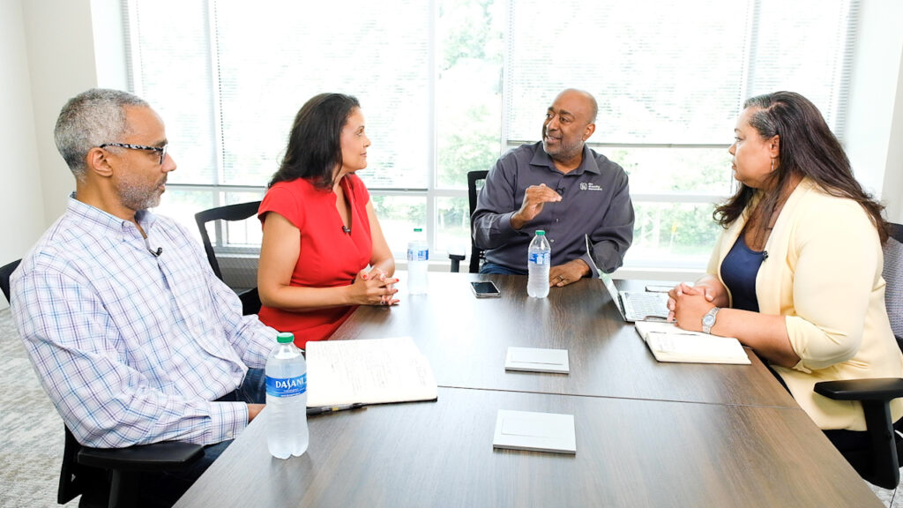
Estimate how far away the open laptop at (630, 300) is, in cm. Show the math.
Endpoints: (600, 278), (667, 301)
Real size ≈ 23.4 cm
Size in pixels = √((667 - 600)² + (301 - 278)²) = 71 px
Focal length ≈ 620 px
Depth = focal length × real size / size in pixels = 620 × 23.4 / 71 = 204.3 cm
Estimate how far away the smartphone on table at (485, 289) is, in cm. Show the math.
Endpoints: (472, 290), (499, 289)
Real size ≈ 9.6 cm
Size in pixels = √((499 - 472)² + (290 - 289)²) = 27 px
Depth = focal length × real size / size in pixels = 620 × 9.6 / 27 = 220.4 cm
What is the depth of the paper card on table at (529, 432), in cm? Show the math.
Endpoints: (494, 428), (576, 434)
Real size ≈ 15.7 cm
Size in pixels = √((576 - 494)² + (434 - 428)²) = 82 px
Depth = focal length × real size / size in pixels = 620 × 15.7 / 82 = 118.7 cm
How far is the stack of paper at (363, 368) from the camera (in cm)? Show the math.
Endpoints: (306, 376), (432, 370)
Real size ≈ 29.0 cm
Size in pixels = √((432 - 306)² + (376 - 370)²) = 126 px
Depth = focal length × real size / size in pixels = 620 × 29.0 / 126 = 142.7 cm
